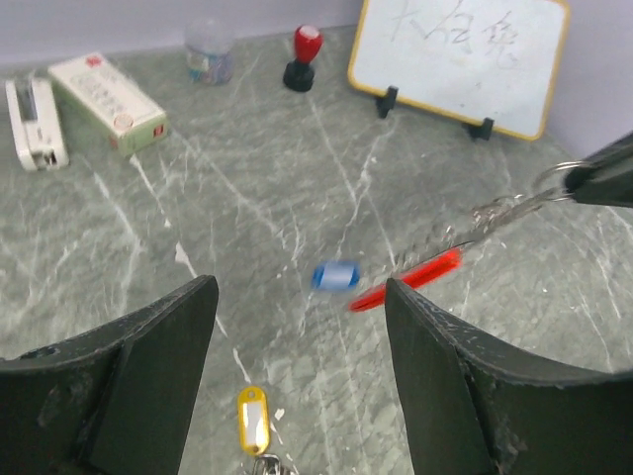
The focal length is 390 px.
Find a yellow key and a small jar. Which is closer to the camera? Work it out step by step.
Yellow key: pixel (251, 400), depth ~ 30.2 cm
Small jar: pixel (210, 40), depth ~ 45.5 cm
Compare the depths: 30.2 < 45.5
Closer: yellow key
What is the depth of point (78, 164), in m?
0.379
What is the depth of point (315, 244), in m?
0.398
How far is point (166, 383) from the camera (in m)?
0.106
